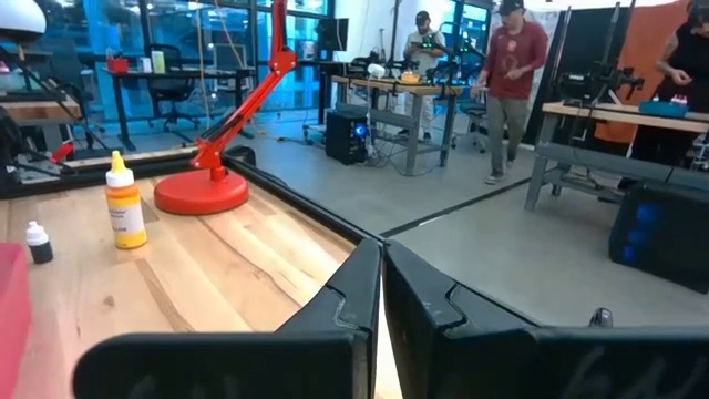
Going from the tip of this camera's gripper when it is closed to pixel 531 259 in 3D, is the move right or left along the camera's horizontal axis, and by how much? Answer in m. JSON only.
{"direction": "right", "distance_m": 0.951}

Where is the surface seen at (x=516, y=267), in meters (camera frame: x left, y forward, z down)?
(-0.846, 1.852, 0.345)

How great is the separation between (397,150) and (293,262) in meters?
3.460

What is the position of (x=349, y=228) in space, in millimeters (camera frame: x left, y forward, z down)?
(5, 509, 40)

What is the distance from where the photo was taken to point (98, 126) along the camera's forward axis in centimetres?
352.8

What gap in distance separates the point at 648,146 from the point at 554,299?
4.443 ft

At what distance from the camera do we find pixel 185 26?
138.41 inches

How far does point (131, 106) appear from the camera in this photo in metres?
3.620

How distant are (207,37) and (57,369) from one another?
393.8 centimetres

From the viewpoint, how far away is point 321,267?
17.23 inches

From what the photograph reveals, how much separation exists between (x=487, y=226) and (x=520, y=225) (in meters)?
0.235

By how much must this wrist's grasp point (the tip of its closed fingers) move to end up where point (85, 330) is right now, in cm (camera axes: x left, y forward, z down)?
(24.9, 20.9, 9.8)

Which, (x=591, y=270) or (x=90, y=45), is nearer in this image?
(x=591, y=270)

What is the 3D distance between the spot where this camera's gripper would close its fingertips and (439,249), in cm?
192.6

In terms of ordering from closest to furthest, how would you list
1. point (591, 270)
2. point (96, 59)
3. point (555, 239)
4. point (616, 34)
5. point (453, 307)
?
point (453, 307)
point (591, 270)
point (555, 239)
point (616, 34)
point (96, 59)

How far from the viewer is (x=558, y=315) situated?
1531 mm

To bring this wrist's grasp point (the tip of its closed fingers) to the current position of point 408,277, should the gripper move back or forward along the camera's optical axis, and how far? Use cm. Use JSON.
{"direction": "back", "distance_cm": 3.0}

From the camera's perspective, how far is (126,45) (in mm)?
3474

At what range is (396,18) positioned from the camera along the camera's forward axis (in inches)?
131.67

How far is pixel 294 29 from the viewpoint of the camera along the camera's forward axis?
3875mm

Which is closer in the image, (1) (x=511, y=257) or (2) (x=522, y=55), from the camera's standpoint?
(1) (x=511, y=257)

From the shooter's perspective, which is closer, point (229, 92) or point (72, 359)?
point (72, 359)

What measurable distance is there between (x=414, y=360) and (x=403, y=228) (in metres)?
2.125

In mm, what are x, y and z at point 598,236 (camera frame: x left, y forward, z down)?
(-1549, 2250, 226)

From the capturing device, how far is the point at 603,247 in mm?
2129

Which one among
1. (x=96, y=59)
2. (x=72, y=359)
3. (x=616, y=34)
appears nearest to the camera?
(x=72, y=359)

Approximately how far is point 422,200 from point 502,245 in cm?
69.7
